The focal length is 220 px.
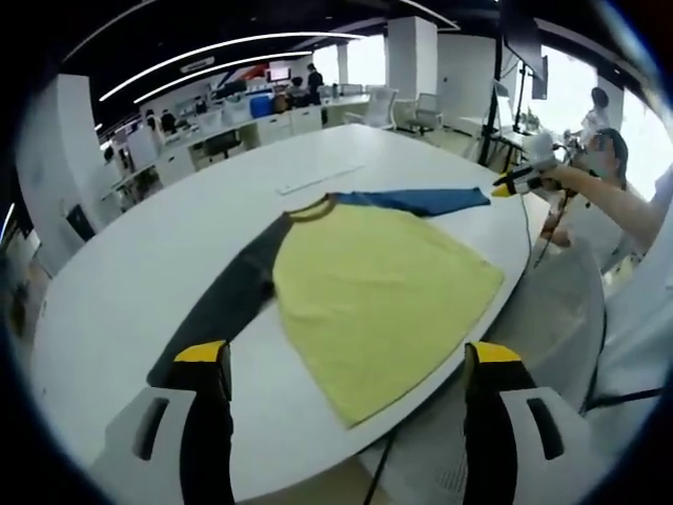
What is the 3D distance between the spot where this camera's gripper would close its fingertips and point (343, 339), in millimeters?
180

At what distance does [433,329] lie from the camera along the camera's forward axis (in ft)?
0.950

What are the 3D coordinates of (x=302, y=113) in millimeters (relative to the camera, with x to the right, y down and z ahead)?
(-508, -1558, 2160)

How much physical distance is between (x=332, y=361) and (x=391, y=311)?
11.3 cm

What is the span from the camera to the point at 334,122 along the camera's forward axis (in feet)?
11.998

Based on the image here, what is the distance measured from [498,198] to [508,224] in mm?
141

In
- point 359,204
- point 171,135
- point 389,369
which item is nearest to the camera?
point 389,369

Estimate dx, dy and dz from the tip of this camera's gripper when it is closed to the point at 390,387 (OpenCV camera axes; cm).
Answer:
(5.7, 12.0, 11.0)

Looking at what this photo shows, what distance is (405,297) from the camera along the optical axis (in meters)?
0.335

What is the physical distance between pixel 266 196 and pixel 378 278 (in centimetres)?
41.8

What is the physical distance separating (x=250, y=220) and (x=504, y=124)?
1.068m

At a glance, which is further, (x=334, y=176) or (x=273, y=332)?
(x=334, y=176)

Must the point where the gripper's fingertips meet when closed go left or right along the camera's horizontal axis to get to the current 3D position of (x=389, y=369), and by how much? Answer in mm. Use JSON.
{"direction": "right", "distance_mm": 57}

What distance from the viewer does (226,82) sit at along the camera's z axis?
554.2 centimetres

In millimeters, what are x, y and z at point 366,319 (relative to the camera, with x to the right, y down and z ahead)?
(28, 100, 311)

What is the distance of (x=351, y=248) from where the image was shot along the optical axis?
42.0 centimetres

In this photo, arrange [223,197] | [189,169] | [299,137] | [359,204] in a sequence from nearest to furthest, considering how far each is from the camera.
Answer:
1. [359,204]
2. [223,197]
3. [299,137]
4. [189,169]

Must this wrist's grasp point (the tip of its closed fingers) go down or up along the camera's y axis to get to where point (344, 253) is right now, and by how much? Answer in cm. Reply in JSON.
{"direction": "up", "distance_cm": 4.5}

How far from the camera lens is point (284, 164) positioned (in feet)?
2.537

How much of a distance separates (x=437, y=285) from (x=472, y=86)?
517.7 cm

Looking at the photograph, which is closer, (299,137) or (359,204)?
(359,204)

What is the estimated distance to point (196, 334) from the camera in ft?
0.941

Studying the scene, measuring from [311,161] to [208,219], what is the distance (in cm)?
42.7

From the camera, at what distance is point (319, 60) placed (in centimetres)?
596.7

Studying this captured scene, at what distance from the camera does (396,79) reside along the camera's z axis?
3.414m

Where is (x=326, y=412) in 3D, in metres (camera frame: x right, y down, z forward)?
(-0.025, 0.196, 0.215)

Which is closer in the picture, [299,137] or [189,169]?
[299,137]
